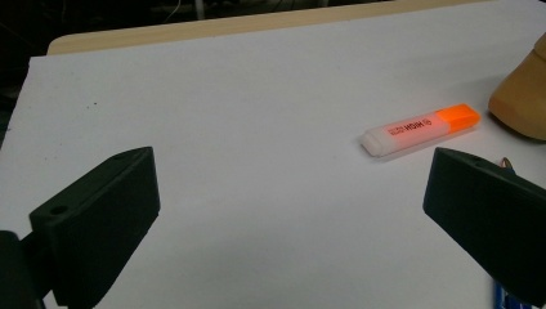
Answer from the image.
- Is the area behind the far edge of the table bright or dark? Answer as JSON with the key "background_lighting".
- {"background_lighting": "dark"}
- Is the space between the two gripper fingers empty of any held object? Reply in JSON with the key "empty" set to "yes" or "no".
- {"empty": "yes"}
- How far back from the lens is the spot at column 416, row 192?
- approximately 8.3 inches
- For the highlighter @ column 423, row 129 and the spot at column 517, row 227, which is farther from the camera?
- the highlighter @ column 423, row 129
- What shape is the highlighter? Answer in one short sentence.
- It is long and narrow, like a flattened bar.
